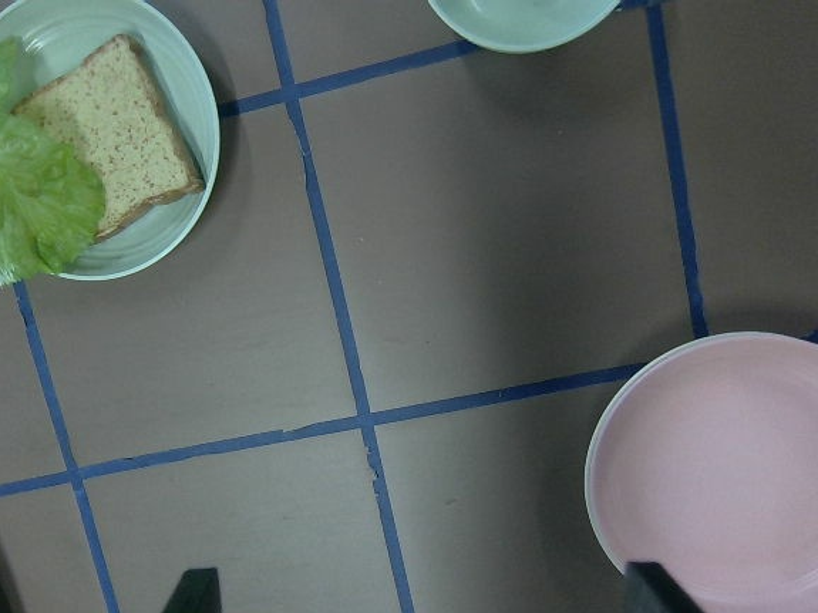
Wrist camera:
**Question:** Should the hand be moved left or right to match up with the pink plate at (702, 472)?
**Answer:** Right.

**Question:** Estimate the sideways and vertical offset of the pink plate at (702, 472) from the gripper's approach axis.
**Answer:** Right: 22.0 centimetres, down: 6.6 centimetres.

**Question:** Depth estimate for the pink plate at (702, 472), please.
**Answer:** About 46.1 centimetres.

